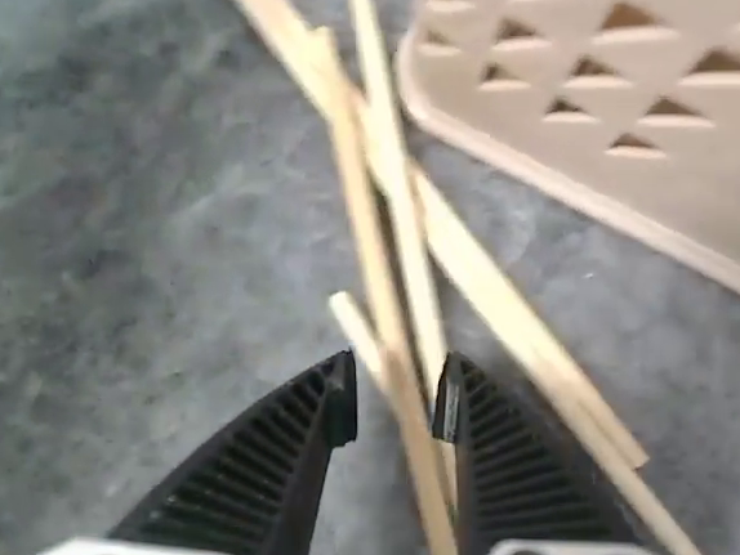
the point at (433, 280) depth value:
151 millimeters
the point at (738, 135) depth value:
101 millimeters
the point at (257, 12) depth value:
160 millimeters
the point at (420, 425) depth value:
143 millimeters
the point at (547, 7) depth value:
96 millimeters
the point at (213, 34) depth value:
164 millimeters
